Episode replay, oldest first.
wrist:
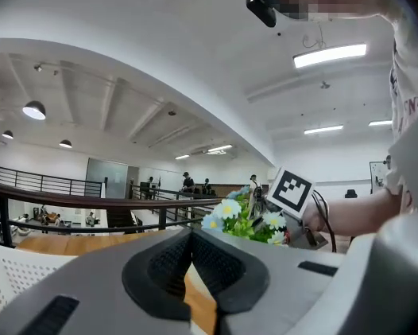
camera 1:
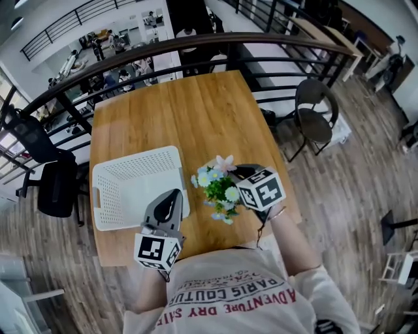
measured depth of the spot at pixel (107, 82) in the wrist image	2.3 m
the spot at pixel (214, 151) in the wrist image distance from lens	5.8 m
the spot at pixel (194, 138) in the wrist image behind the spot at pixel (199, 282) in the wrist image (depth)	5.2 m
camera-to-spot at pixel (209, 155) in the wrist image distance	6.7 m
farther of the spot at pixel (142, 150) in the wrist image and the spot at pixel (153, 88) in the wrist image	the spot at pixel (142, 150) in the wrist image
